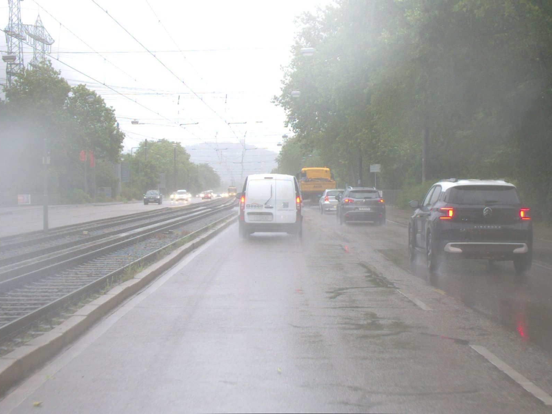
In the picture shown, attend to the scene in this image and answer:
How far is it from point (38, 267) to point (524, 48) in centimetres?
1960

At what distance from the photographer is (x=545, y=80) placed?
43399 mm

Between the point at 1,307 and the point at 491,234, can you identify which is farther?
the point at 491,234

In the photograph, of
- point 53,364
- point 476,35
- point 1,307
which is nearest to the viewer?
point 53,364

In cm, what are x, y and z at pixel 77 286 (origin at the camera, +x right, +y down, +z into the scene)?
(-328, 130, 1954)

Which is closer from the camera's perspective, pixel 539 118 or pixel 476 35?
pixel 539 118

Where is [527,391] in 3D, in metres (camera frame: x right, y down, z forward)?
(1.85, 1.35, 8.68)

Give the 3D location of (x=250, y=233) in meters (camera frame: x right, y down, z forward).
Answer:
(-0.68, 0.71, 31.29)

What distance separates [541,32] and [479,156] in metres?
23.3

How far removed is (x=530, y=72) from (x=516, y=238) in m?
23.6

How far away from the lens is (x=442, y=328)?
12.2m

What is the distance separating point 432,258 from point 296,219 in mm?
9838

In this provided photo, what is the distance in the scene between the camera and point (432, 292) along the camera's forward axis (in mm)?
16256

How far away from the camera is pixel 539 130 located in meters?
40.2

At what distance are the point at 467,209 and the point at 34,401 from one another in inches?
487

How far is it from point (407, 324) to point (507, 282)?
289 inches

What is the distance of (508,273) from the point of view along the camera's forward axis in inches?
755

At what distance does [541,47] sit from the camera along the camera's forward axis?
115 feet

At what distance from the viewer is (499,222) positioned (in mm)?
19400

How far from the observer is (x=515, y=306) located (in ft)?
63.6

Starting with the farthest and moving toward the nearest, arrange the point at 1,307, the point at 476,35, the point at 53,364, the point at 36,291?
the point at 476,35
the point at 36,291
the point at 1,307
the point at 53,364

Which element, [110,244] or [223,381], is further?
[110,244]

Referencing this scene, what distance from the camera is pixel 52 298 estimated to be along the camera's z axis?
17571 millimetres
